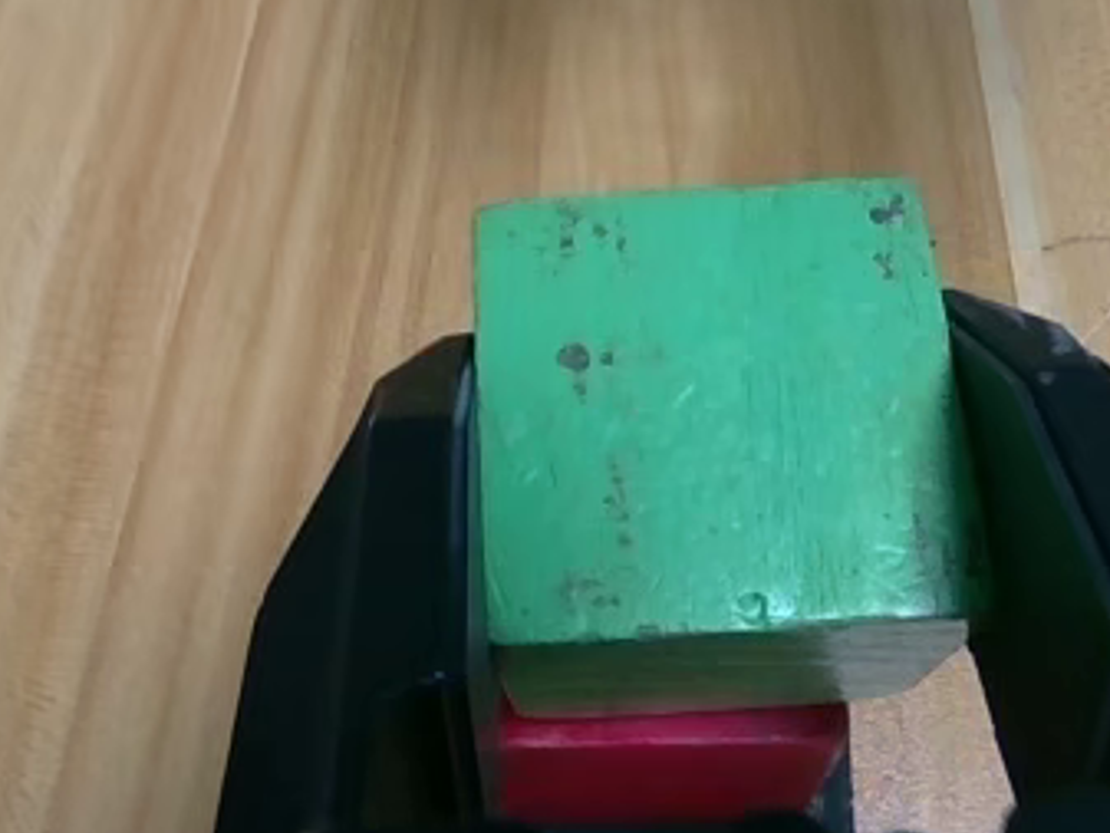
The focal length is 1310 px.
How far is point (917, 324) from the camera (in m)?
0.11
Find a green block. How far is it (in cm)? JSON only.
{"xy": [719, 442], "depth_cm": 10.9}
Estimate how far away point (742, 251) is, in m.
0.12
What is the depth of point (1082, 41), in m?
0.24
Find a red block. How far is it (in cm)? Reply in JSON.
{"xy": [742, 762], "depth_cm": 13.0}
